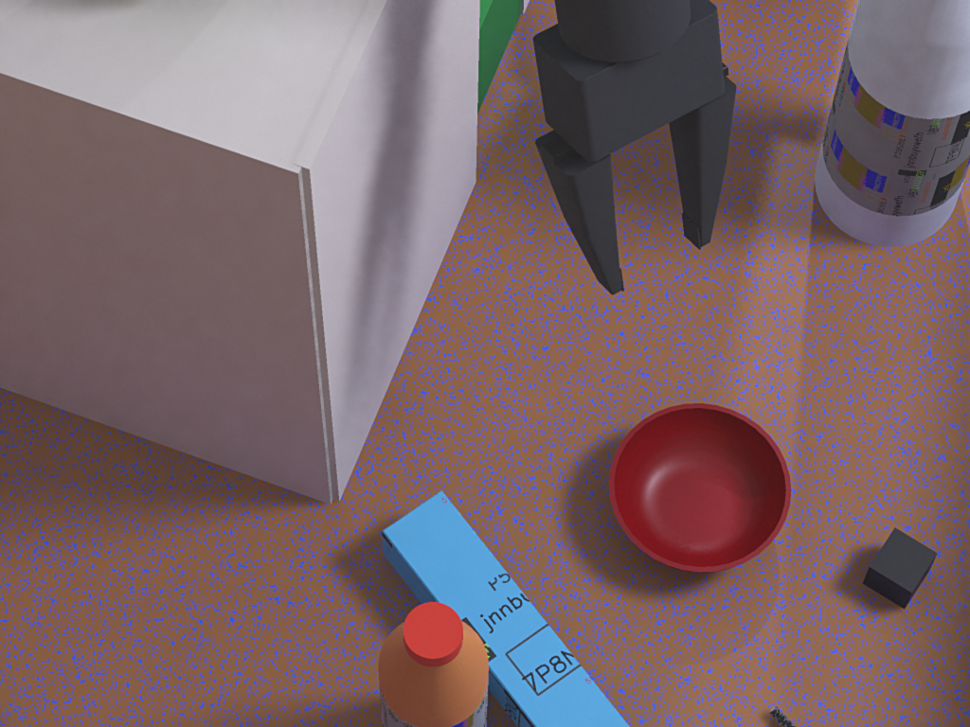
straight-line distance the bottle located at 433,671 to the bowl located at 699,487 (metres): 0.27
the bowl located at 699,487 depth value (metres): 1.62
distance from the spot at pixel 10,307 to the block located at 899,568 (metres): 0.52
the bottle located at 433,671 depth (metres): 1.41
